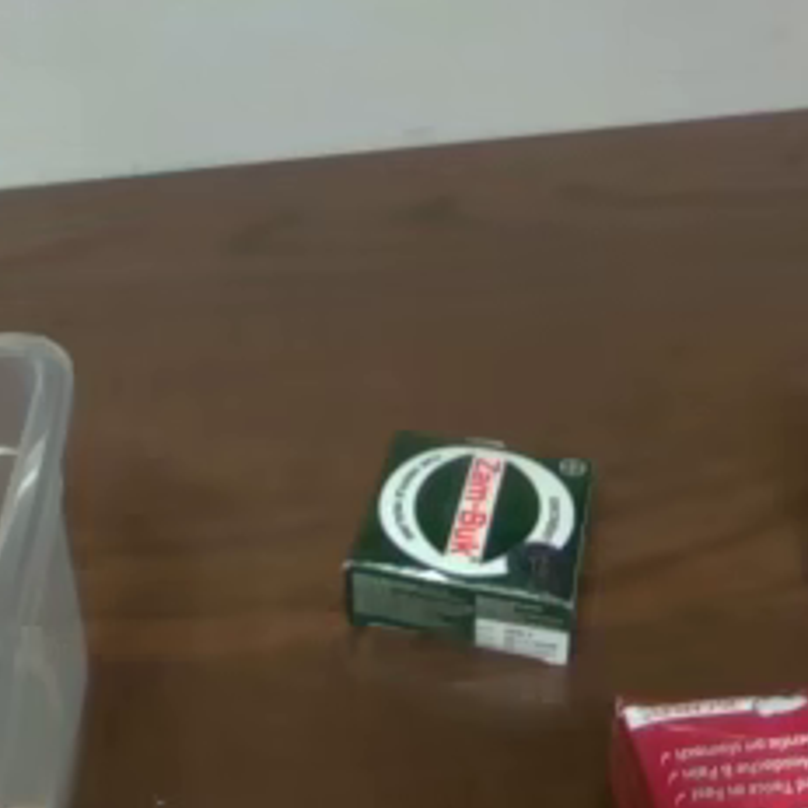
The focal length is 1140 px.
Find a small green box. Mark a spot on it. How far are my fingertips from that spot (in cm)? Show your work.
Where the fingertips would meet: at (256, 716), depth ≈ 9.5 cm
Small green box: at (473, 529), depth ≈ 32.1 cm
Ahead = object depth - fingertip depth = 32.1 - 9.5 = 22.6 cm
Right of the fingertips ≈ 6.1 cm
Down from the fingertips ≈ 3.0 cm
Straight-line distance = √(ahead² + right² + down²) = √(22.6² + 6.1² + 3.0²) = 23.6 cm
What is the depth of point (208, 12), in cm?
57.0
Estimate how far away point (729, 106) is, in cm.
60.8
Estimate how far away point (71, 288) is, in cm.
51.1
